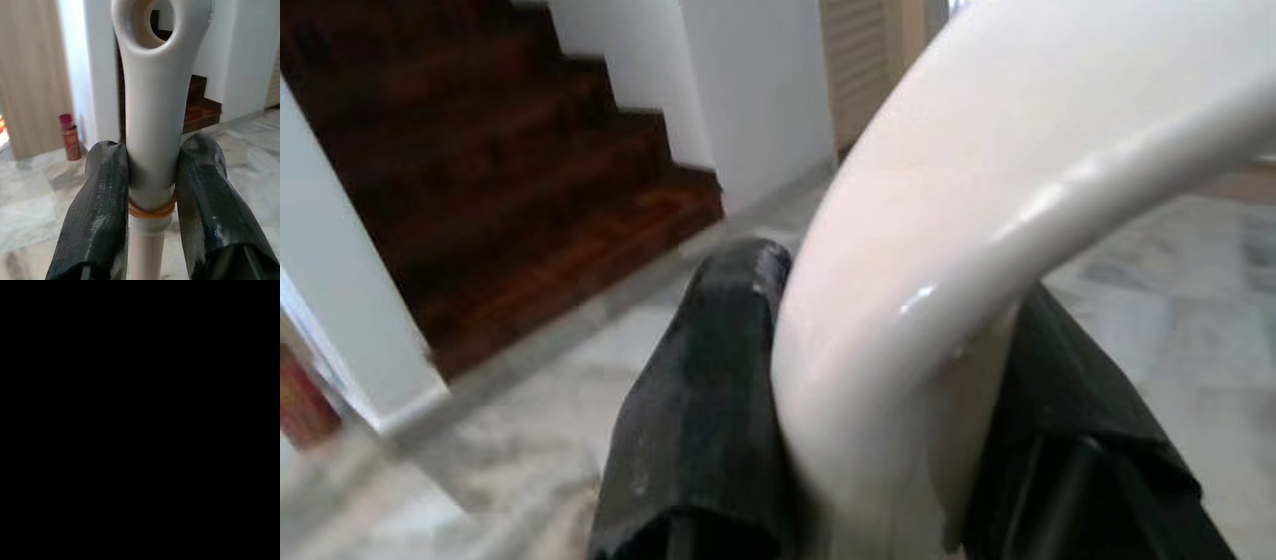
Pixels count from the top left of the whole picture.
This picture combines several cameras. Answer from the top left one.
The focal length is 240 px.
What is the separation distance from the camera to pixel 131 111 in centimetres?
7.9

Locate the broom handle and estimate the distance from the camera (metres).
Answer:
[151, 117], 0.077 metres

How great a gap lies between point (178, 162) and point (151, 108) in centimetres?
2.5

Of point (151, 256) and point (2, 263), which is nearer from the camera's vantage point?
point (151, 256)

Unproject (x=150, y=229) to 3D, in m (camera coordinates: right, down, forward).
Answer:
(0.005, 0.039, 0.105)

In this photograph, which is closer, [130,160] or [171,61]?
[171,61]

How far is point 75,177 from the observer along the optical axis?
4.657 feet

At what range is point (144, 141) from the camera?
0.268 ft

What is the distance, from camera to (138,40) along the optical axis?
2.72 inches

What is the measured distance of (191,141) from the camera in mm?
98

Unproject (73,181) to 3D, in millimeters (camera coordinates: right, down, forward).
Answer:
(-385, 242, 1379)

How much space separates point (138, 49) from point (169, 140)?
3.1 centimetres

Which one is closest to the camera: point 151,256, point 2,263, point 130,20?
point 130,20

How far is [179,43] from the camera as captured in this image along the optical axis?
0.211 feet

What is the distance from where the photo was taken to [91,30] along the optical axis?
111.1 cm

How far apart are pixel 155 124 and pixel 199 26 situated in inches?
1.22

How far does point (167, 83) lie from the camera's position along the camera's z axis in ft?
0.24
